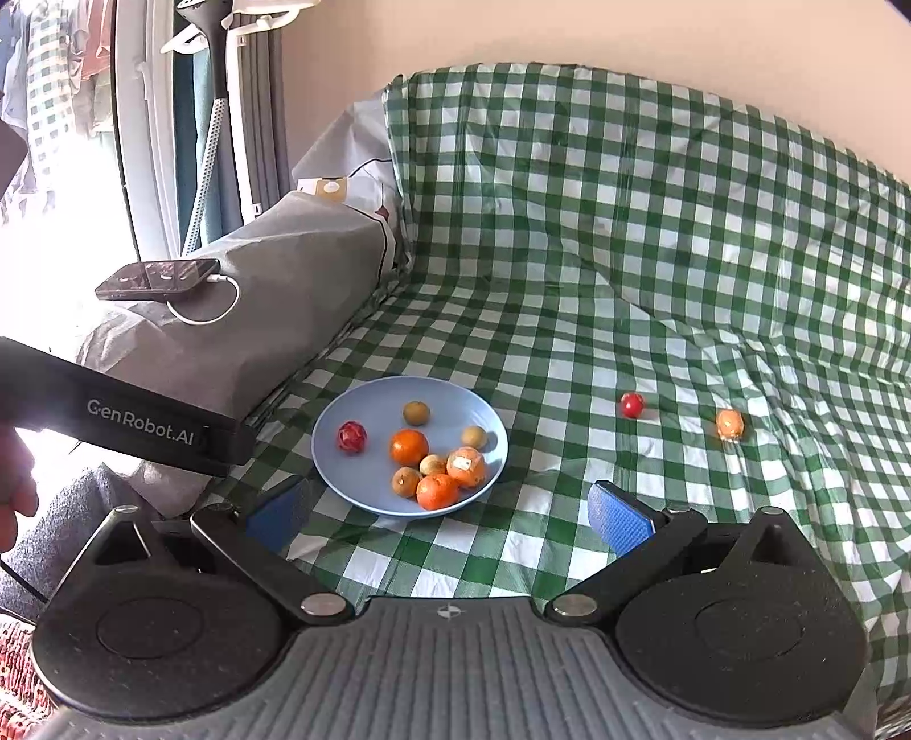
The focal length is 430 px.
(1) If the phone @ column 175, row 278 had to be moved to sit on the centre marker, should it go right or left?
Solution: right
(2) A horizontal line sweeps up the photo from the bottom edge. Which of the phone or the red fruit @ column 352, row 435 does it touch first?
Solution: the red fruit
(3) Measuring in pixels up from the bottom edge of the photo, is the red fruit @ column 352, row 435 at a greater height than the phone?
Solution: no
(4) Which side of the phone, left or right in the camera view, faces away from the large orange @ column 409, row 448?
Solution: left
